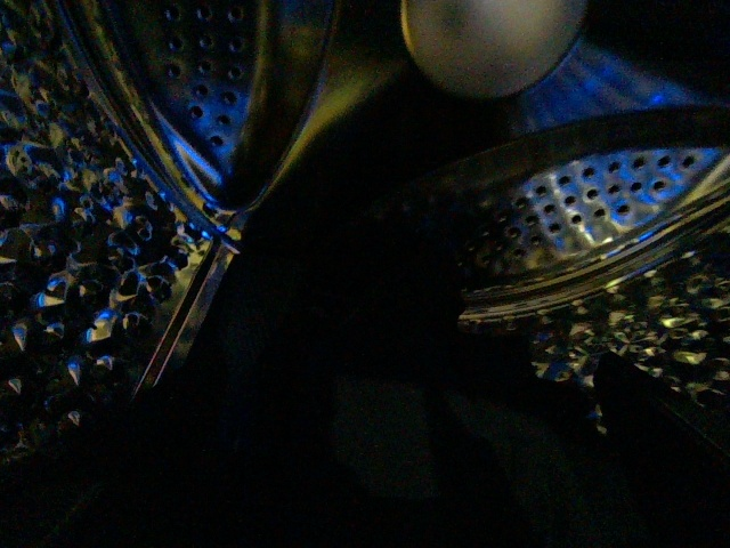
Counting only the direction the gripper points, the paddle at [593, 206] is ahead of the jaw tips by 26.8 centimeters.
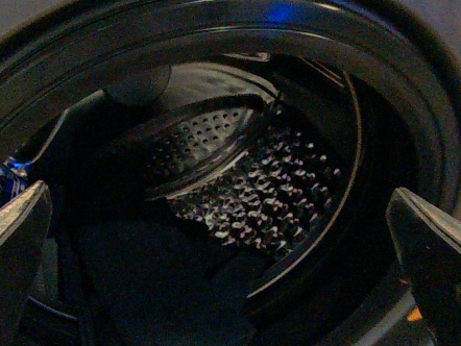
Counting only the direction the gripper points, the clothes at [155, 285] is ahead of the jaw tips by 23.7 centimeters.
